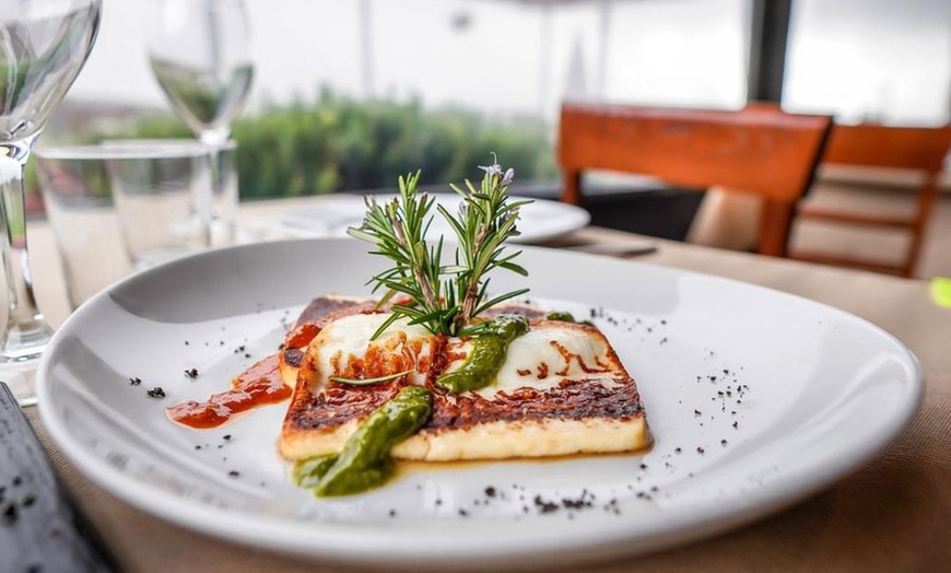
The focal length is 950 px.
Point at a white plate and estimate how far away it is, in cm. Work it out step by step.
Pixel: (354, 209)
Edge pixels: (278, 218), (590, 218)
Size in the image = 590 - 278 = 312 px
True size ~ 19.5 cm
Distance from the camera = focal length * true size / size in the image = 950 * 19.5 / 312 = 59.4 cm
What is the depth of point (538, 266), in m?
0.49
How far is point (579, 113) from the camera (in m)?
0.91
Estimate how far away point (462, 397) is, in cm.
35.0
